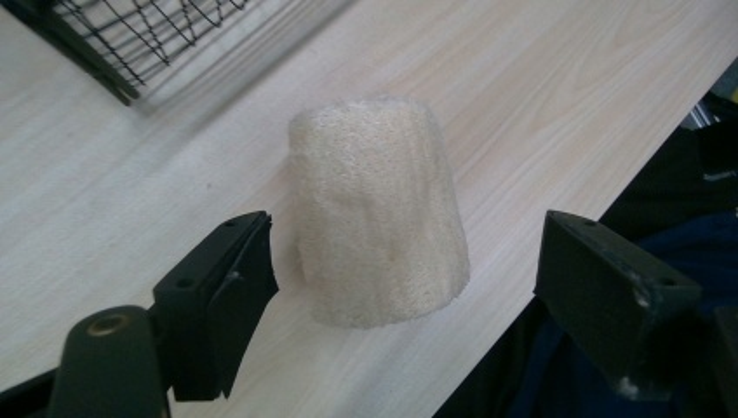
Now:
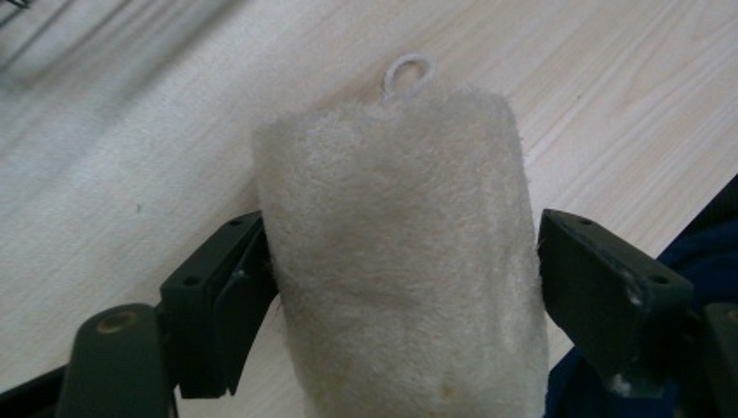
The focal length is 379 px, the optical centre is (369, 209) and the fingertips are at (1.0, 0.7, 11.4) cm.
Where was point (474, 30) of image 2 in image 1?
[436, 71]
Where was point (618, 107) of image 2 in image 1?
[528, 134]
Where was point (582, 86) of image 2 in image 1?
[500, 118]
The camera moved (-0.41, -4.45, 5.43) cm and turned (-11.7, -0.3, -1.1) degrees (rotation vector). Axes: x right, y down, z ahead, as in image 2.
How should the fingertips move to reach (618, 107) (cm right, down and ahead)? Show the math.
Match in image 1: (528, 134)
Lens distortion: small
With the camera's turn undone = (528, 134) rotated by (11.7, 0.3, 1.1) degrees = (543, 52)
Parallax in x = 543 - 618 = -75 px
Pixels from centre = 543 - 369 = 174 px
Depth = (focal length · move right - pixels from centre · move ahead) / parallax = (379 · (-0.41) - 174 · 5.43) / (-75) = (-155.39 - 944.82) / (-75) = -1100.21 / (-75) = 14.7 cm
Right of the camera = (x - centre x) · depth / focal length = (618 - 369) · 14.7 / 379 = 9.7 cm
Down from the camera = (y - centre y) · depth / focal length = (107 - 209) · 14.7 / 379 = -4.0 cm
Offset = (right, down, depth) - fingertips = (9.7, -4.0, 14.7) - (1.0, 0.7, 11.4) = (8.7, -4.7, 3.3) cm
If I closed now, would that point be between the fingertips? no
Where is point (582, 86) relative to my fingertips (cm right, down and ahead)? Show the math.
Match in image 1: (500, 118)
Lens distortion: small
With the camera's turn undone = (500, 118) rotated by (11.7, 0.3, 1.1) degrees = (515, 33)
Parallax in x = 515 - 582 = -67 px
Pixels from centre = 515 - 369 = 146 px
Depth = (focal length · move right - pixels from centre · move ahead) / parallax = (379 · (-0.41) - 146 · 5.43) / (-67) = (-155.39 - 792.78) / (-67) = -948.17 / (-67) = 14.2 cm
Right of the camera = (x - centre x) · depth / focal length = (582 - 369) · 14.2 / 379 = 8.0 cm
Down from the camera = (y - centre y) · depth / focal length = (86 - 209) · 14.2 / 379 = -4.6 cm
Offset = (right, down, depth) - fingertips = (8.0, -4.6, 14.2) - (1.0, 0.7, 11.4) = (7.0, -5.3, 2.8) cm
If I closed now, would that point be between the fingertips? no
